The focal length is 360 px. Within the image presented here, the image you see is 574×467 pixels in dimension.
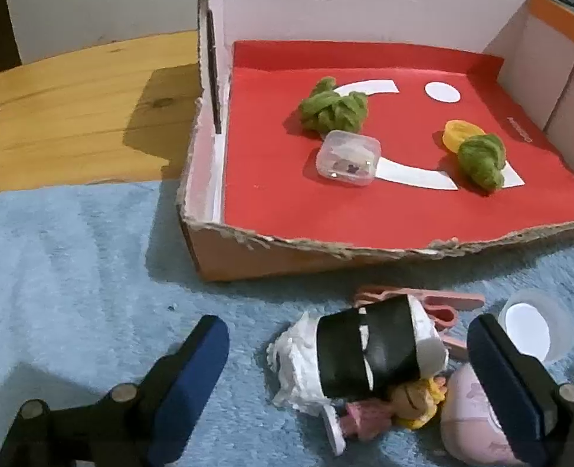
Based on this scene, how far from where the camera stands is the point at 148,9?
103.8cm

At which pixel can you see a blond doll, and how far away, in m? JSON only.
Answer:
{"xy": [409, 404], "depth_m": 0.118}

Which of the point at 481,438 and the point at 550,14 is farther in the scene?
the point at 550,14

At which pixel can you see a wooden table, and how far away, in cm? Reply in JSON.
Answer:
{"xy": [51, 108], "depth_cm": 28.0}

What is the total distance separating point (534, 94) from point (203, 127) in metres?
0.286

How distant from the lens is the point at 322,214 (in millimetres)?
186

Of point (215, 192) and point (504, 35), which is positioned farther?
point (504, 35)

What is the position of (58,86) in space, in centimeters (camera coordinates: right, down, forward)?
(-25.1, -14.9, 30.7)

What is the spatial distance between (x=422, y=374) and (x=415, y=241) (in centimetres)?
7.3

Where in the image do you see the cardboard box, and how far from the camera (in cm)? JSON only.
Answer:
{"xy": [347, 254], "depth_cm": 12.6}

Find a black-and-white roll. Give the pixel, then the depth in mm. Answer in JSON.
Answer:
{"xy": [377, 354], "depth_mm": 123}

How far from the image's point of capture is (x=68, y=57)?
353mm

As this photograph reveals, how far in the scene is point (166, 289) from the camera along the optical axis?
0.543ft

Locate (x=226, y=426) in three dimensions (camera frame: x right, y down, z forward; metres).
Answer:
(-0.026, 0.076, 0.128)

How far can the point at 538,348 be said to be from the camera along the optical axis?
13.8 cm

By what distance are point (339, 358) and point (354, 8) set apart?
26.5 centimetres

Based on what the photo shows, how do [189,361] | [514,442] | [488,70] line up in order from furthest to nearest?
[488,70]
[189,361]
[514,442]

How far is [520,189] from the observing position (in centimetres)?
19.9

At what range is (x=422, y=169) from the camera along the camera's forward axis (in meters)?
0.212

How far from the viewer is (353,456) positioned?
12.0 cm

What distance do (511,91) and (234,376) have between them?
0.344 metres
